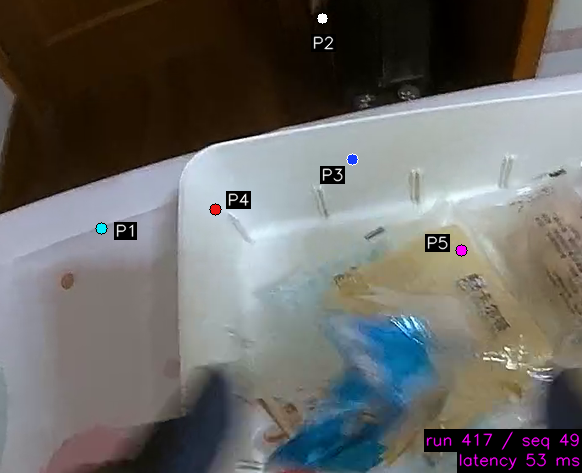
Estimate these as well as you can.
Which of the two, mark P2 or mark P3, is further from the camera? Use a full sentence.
Between mark P3 and mark P2, the one that lies farther from the camera is mark P2.
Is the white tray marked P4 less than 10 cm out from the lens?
No.
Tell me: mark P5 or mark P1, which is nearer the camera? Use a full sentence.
Between mark P1 and mark P5, the nearer to the camera turns out to be mark P5.
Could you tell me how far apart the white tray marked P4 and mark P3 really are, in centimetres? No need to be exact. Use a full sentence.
The real-world distance between the white tray marked P4 and mark P3 is approximately 8 cm.
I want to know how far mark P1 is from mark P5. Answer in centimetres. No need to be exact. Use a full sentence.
The distance from mark P1 to mark P5 is 26 cm.
